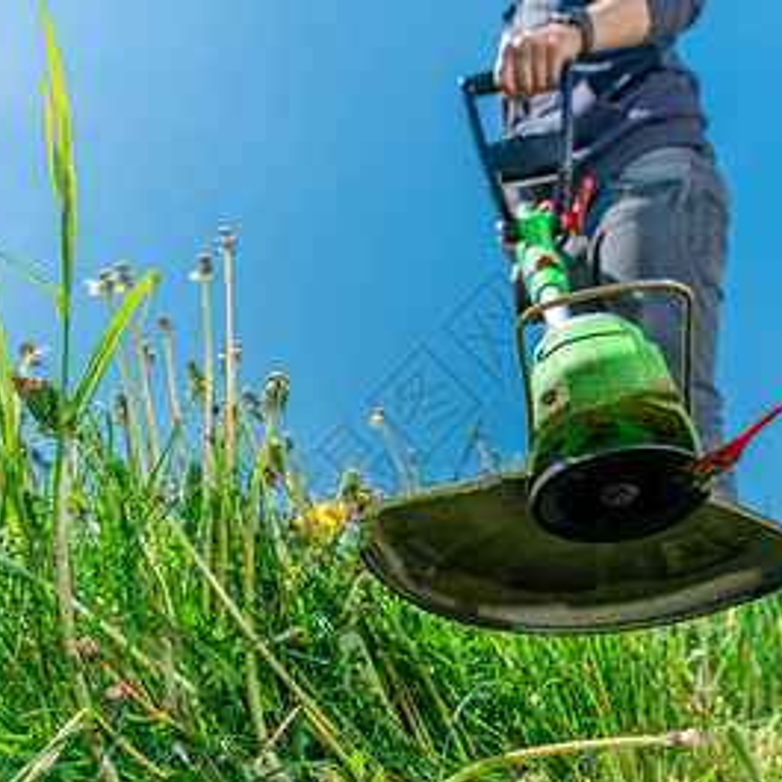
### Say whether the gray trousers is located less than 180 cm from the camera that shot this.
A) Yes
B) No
A

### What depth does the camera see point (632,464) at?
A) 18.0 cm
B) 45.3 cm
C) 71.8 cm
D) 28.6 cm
C

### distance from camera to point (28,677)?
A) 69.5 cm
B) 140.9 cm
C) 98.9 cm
A

